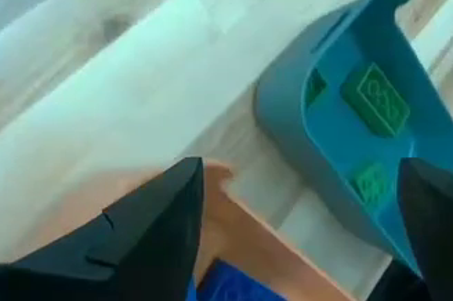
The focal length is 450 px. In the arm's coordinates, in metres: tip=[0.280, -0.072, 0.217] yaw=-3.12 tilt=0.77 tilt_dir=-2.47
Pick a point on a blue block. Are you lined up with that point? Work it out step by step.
Blue block: at (231, 296)
Spot straight below the gripper: (71, 156)
Offset right in the image ≈ 0.095 m
Offset up in the image ≈ -0.093 m
Image right, in the arm's axes = (cos(yaw), sin(yaw)) = (cos(-3.12), sin(-3.12)) = (-1.000, -0.022)
Image up, in the arm's axes = (-sin(yaw), cos(yaw)) = (0.022, -1.000)
Move = offset right * image right + offset up * image up = 0.095 * (-1.000, -0.022) + (-0.093) * (0.022, -1.000) = (-0.097, 0.091) m
New position = tip + move = (0.280, -0.072) + (-0.097, 0.091) = (0.183, 0.019) m
Distance to move = sqrt((-0.097)^2 + 0.091^2) = 0.133 m
Lined up (within 0.02 m)? 0.133 >= 0.02, so no
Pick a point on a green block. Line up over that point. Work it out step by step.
Green block: at (369, 94)
Spot straight below the gripper: (71, 156)
Offset right in the image ≈ 0.229 m
Offset up in the image ≈ 0.046 m
Image right, in the arm's axes = (cos(yaw), sin(yaw)) = (cos(-3.12), sin(-3.12)) = (-1.000, -0.022)
Image up, in the arm's axes = (-sin(yaw), cos(yaw)) = (0.022, -1.000)
Move = offset right * image right + offset up * image up = 0.229 * (-1.000, -0.022) + 0.046 * (0.022, -1.000) = (-0.228, -0.051) m
New position = tip + move = (0.280, -0.072) + (-0.228, -0.051) = (0.052, -0.123) m
Distance to move = sqrt((-0.228)^2 + (-0.051)^2) = 0.234 m
Lined up before moving (within 0.02 m)? 0.234 >= 0.02, so no
